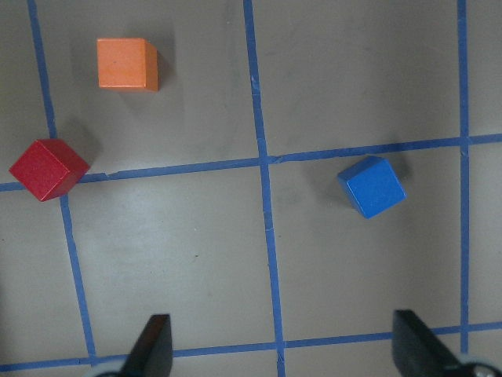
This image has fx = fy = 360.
- is the red block seen at x=49, y=168 over 10 cm wide
- No.
